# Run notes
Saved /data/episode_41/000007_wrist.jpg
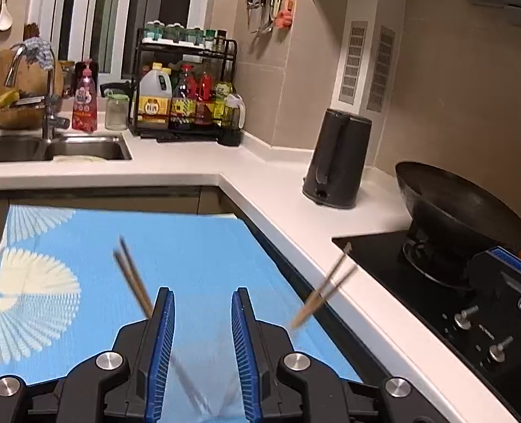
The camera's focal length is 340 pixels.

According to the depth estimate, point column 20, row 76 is 33in from the camera.
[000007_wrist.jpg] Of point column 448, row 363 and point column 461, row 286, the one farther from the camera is point column 461, row 286.
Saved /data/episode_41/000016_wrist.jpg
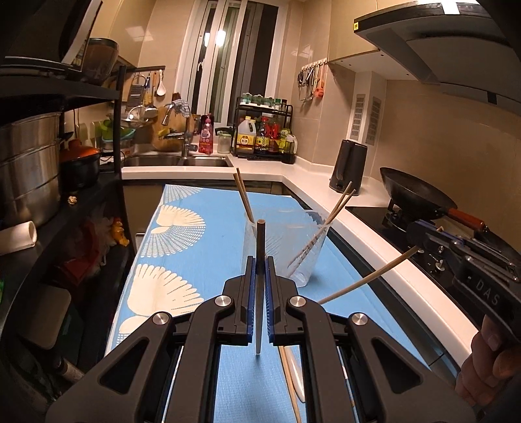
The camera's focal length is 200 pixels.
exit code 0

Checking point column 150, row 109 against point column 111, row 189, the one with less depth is point column 111, row 189.
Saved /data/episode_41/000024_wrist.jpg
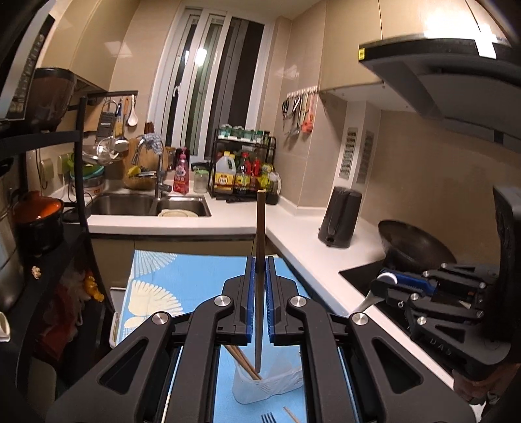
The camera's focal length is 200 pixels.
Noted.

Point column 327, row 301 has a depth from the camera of 20in.
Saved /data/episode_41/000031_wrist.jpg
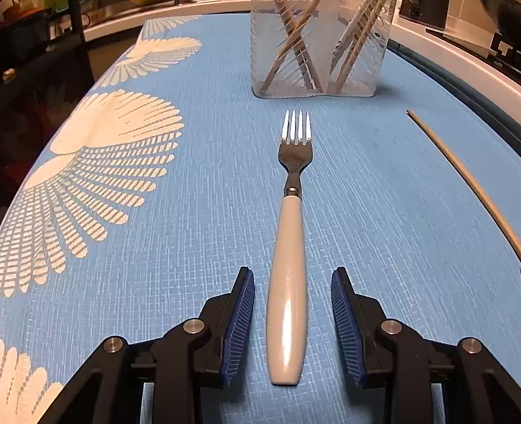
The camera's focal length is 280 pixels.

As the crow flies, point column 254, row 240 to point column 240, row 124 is 5in.
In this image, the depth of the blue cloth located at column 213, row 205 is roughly 6in.
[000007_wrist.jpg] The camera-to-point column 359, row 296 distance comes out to 21in.
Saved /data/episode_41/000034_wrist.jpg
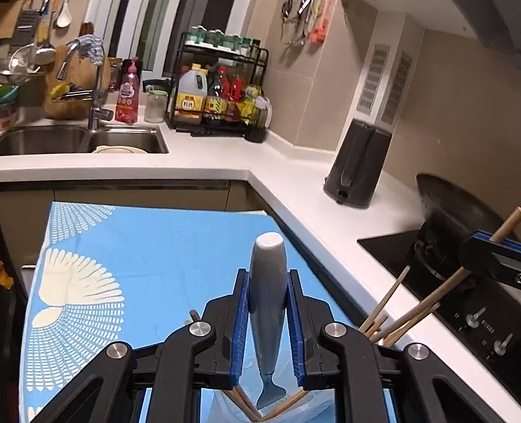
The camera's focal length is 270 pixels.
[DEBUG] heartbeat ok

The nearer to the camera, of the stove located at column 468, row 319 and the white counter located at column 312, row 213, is the stove.
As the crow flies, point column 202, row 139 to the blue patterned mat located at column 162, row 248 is 25in.
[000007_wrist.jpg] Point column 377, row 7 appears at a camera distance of 36in.
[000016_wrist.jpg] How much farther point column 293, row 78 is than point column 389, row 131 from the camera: 14in.
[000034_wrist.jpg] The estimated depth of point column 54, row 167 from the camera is 22in.
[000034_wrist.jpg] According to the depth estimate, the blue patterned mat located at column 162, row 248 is 19in from the camera.
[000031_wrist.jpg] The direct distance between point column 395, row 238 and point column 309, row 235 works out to 2in.
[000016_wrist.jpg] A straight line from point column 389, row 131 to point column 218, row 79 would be 49in long.
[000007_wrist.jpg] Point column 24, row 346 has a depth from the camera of 13in.
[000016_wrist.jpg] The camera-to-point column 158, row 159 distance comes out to 46in.
